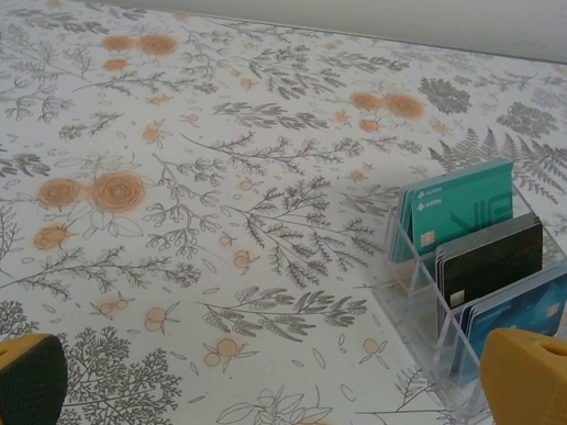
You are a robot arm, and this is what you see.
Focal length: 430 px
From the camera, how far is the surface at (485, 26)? 0.584m
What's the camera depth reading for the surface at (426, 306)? 0.257m
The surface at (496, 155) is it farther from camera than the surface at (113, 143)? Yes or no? yes
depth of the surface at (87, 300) 0.264m
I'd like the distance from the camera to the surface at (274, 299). 0.287m
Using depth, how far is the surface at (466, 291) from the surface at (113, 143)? 0.281m
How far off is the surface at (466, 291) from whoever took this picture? 0.263m
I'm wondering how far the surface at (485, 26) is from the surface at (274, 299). 0.511m
